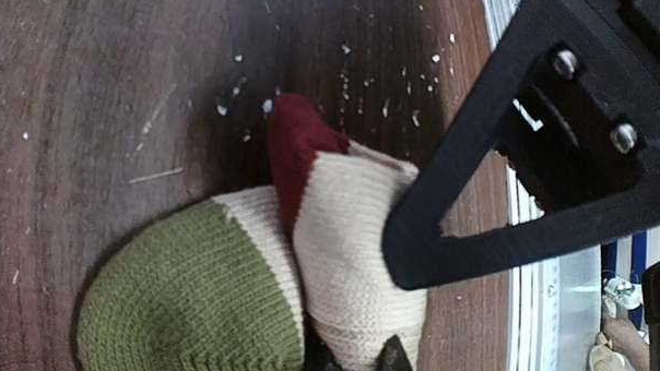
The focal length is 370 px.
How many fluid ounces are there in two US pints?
Two US pints equal 32 US fluid ounces.
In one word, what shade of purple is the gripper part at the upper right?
Black
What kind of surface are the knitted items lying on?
They are lying on a brown wood-grain surface scattered with small pale bits.
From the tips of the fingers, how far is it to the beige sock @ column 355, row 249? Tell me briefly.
About 3.8 cm straight-line.
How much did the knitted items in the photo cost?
Can't tell from the photo.
